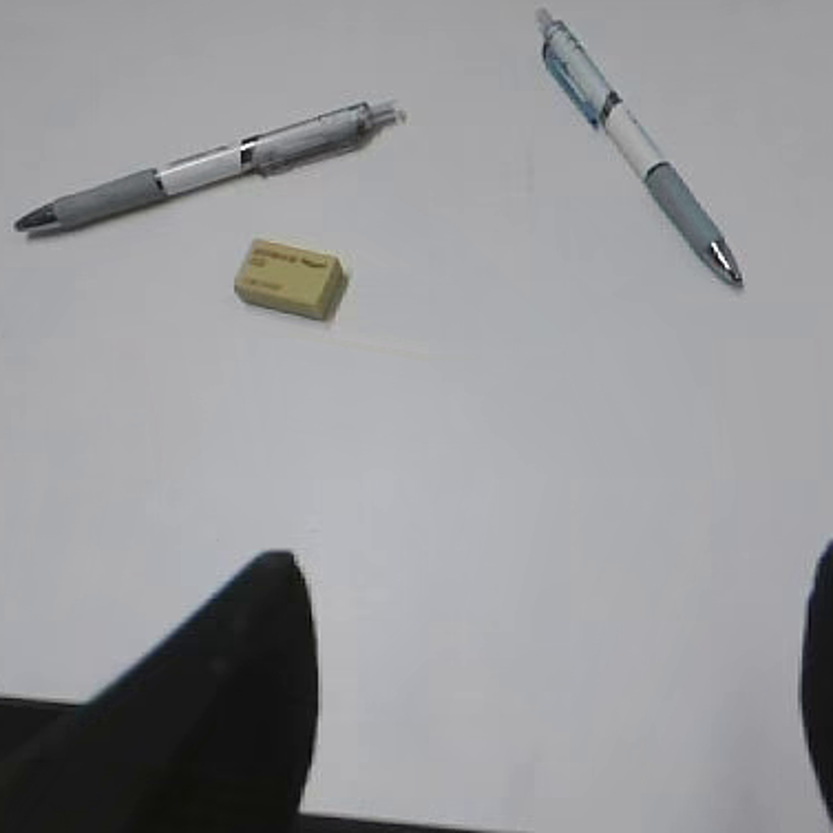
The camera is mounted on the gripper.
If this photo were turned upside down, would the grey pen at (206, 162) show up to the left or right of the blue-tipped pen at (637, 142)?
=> Right.
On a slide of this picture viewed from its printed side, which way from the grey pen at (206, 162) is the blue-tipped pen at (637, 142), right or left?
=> Right.
